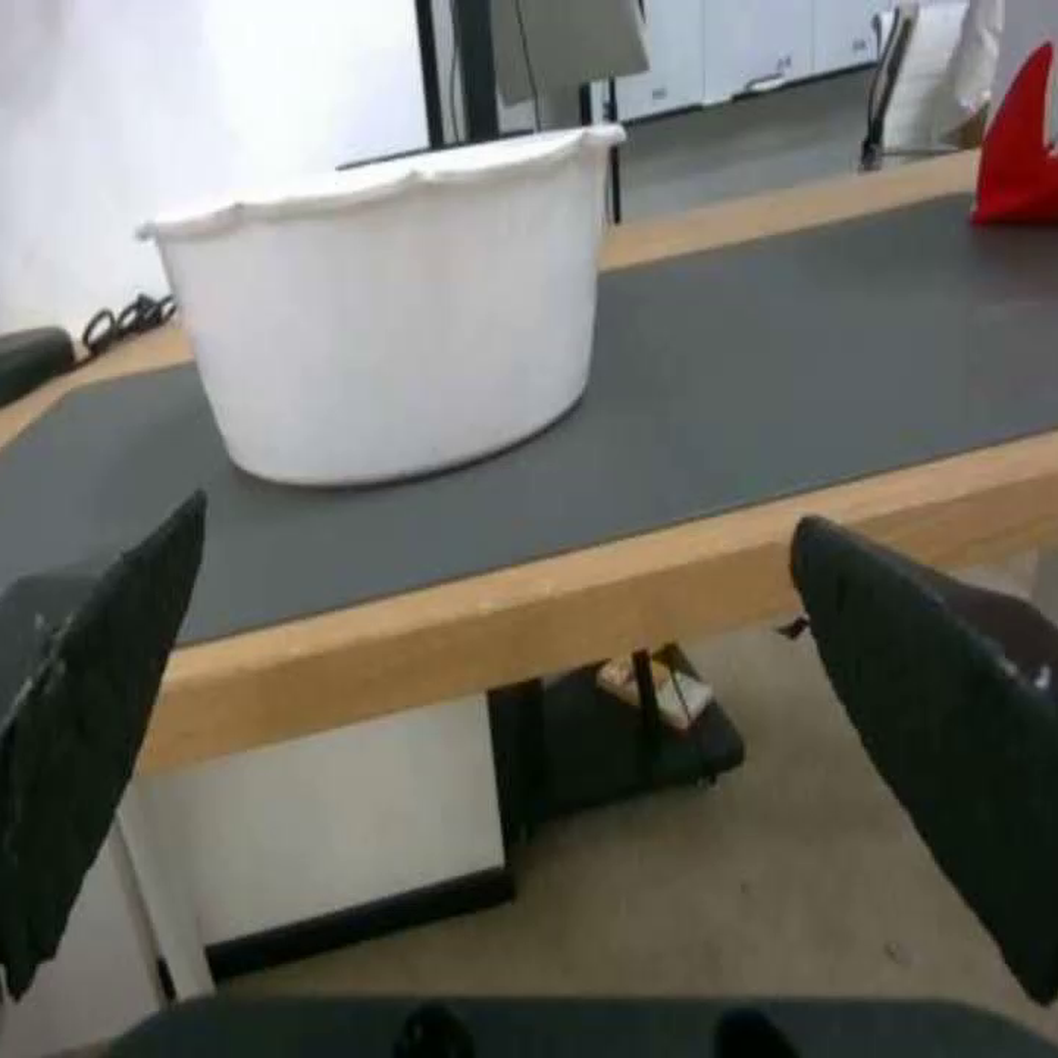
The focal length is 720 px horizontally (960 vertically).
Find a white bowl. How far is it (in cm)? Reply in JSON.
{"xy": [390, 313], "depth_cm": 27.6}
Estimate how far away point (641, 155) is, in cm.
302.7
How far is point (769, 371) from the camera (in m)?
0.348
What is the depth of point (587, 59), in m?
1.849
